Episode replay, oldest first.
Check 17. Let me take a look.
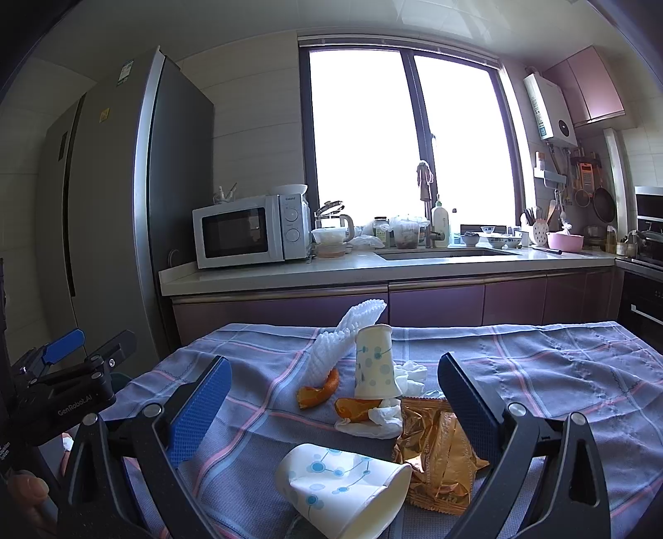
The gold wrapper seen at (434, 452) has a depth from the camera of 15.8 cm.
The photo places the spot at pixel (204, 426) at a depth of 7.9 cm.
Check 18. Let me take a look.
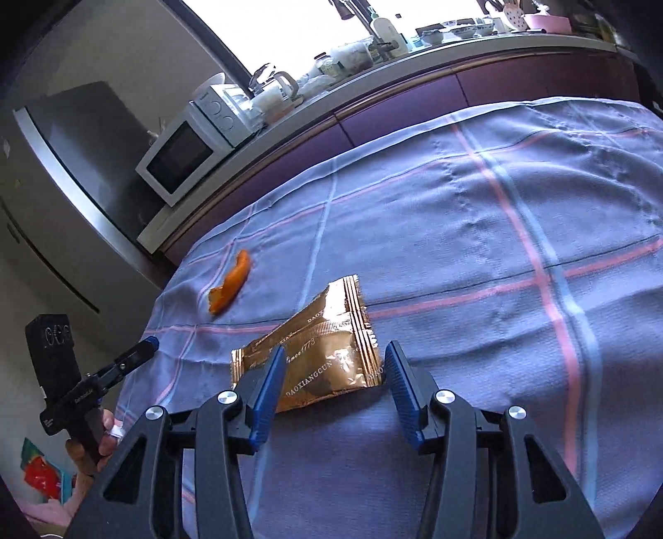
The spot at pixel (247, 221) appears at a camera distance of 38.1 cm.
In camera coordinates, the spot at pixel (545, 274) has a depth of 9.7 cm.
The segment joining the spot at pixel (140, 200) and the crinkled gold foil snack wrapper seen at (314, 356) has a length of 103.4 cm.
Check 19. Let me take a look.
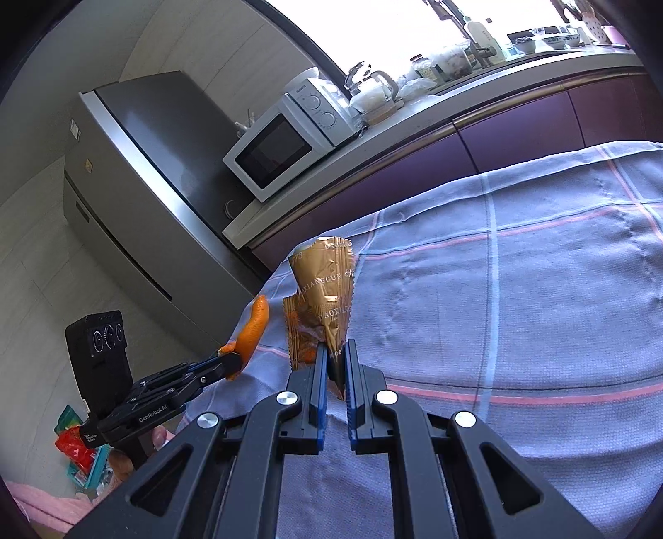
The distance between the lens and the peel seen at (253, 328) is 22.0 cm.
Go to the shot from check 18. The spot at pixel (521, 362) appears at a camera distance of 8.2 cm.
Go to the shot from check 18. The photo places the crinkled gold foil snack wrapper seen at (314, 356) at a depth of 12.5 cm.
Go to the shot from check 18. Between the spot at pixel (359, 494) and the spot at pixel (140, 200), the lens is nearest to the spot at pixel (359, 494).
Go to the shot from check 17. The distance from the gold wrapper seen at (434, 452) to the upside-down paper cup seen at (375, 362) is 11.2 cm.
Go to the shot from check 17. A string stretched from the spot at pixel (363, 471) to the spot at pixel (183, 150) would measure 121.4 cm.
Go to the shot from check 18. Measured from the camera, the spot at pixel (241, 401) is 7.7 cm away.
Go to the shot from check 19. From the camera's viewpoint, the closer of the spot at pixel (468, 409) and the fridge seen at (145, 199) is the spot at pixel (468, 409).
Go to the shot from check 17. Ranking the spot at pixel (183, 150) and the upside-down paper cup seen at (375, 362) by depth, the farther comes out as the spot at pixel (183, 150).
